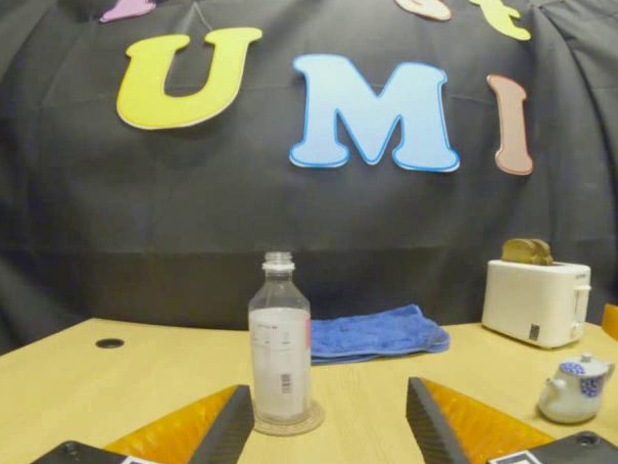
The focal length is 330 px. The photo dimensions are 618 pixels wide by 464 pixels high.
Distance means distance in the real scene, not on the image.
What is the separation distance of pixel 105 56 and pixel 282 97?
22.14 inches

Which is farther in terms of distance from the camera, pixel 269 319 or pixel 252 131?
pixel 252 131

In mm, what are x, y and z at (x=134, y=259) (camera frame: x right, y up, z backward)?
(-385, -64, -643)

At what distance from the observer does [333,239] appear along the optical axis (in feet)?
2.187

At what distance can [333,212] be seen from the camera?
2.192ft

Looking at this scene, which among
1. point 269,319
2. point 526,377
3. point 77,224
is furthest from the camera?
point 77,224

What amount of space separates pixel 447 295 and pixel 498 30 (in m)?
0.964

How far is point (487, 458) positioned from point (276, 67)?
814mm

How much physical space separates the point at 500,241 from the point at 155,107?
0.893 m

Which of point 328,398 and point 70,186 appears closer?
point 328,398

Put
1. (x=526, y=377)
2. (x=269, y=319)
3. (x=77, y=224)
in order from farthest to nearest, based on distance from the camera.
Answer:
(x=77, y=224), (x=526, y=377), (x=269, y=319)

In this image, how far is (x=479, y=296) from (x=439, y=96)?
0.560 meters

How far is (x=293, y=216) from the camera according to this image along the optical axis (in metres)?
0.663

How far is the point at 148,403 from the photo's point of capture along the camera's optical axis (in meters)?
0.320

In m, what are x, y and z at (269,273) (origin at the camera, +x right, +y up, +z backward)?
(-0.041, -0.047, -0.326)

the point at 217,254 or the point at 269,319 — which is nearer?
the point at 269,319

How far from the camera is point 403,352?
50.5 cm

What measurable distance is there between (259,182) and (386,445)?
1.873ft

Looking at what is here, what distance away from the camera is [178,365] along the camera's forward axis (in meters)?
0.453

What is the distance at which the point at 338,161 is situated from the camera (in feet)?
2.206

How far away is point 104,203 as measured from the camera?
2.107ft

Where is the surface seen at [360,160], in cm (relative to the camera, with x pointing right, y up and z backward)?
(10.8, 17.3, -67.5)

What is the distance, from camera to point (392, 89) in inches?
27.07
